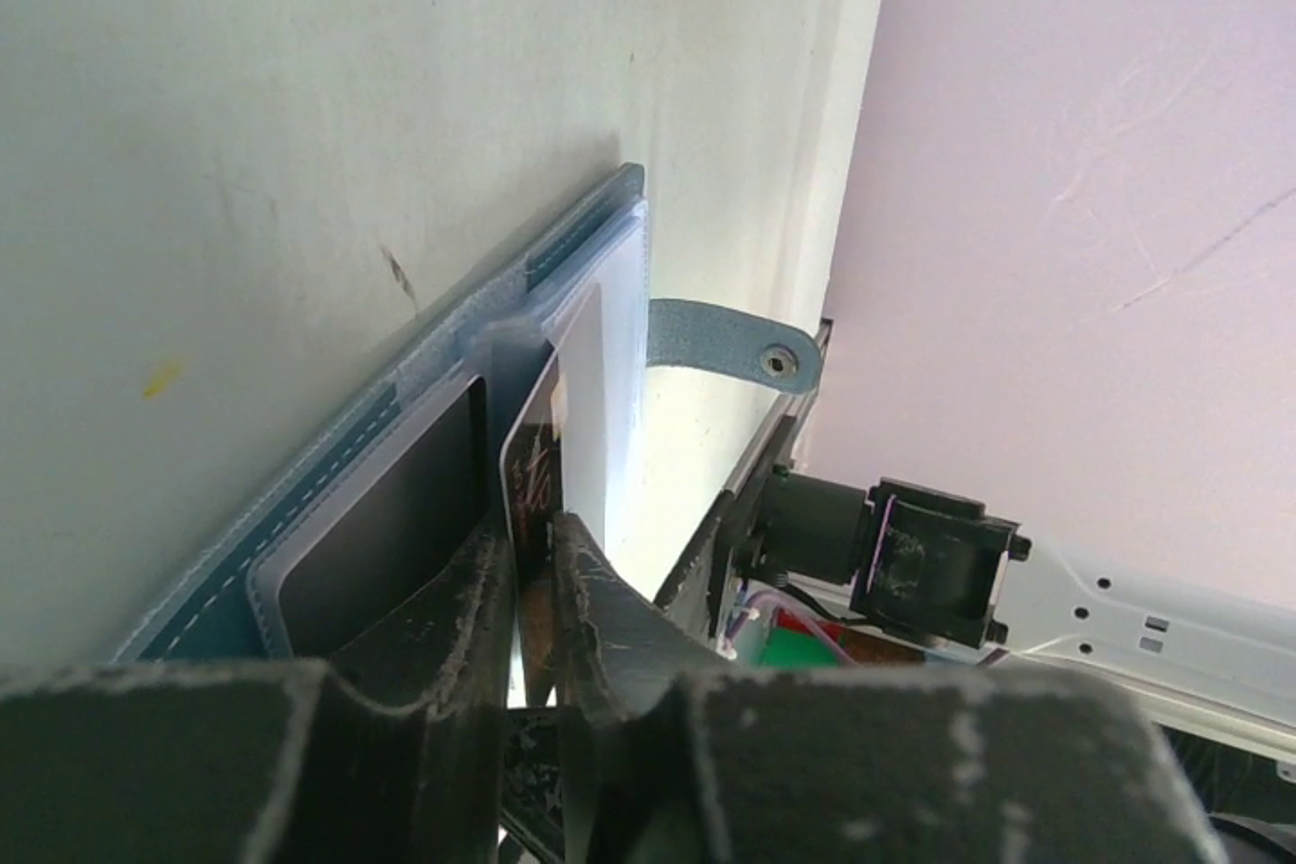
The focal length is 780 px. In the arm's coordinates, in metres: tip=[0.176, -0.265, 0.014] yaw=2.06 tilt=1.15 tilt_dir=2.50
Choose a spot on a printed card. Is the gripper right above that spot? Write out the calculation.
Printed card: pixel (539, 407)
Spot straight below the gripper: (473, 511)
Offset right in the picture ≈ -0.003 m
Offset up in the picture ≈ 0.028 m
Picture right, in the arm's axes = (cos(yaw), sin(yaw)) = (cos(2.06), sin(2.06)) = (-0.470, 0.883)
Picture up, in the arm's axes = (-sin(yaw), cos(yaw)) = (-0.883, -0.470)
Move = offset right × picture right + offset up × picture up = -0.003 × (-0.470, 0.883) + 0.028 × (-0.883, -0.470) = (-0.023, -0.016) m
New position = tip + move = (0.176, -0.265) + (-0.023, -0.016) = (0.153, -0.281) m
Distance to move = √((-0.023)² + (-0.016)²) = 0.028 m
Lined up (within 0.02 m)? 0.028 ≥ 0.02, so no
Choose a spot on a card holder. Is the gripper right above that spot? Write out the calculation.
Card holder: pixel (362, 423)
Spot straight below the gripper: (473, 511)
Offset right in the picture ≈ -0.033 m
Offset up in the picture ≈ 0.034 m
Picture right, in the arm's axes = (cos(yaw), sin(yaw)) = (cos(2.06), sin(2.06)) = (-0.470, 0.883)
Picture up, in the arm's axes = (-sin(yaw), cos(yaw)) = (-0.883, -0.470)
Move = offset right × picture right + offset up × picture up = -0.033 × (-0.470, 0.883) + 0.034 × (-0.883, -0.470) = (-0.015, -0.045) m
New position = tip + move = (0.176, -0.265) + (-0.015, -0.045) = (0.161, -0.310) m
Distance to move = √((-0.015)² + (-0.045)²) = 0.047 m
Lined up (within 0.02 m)? 0.047 ≥ 0.02, so no
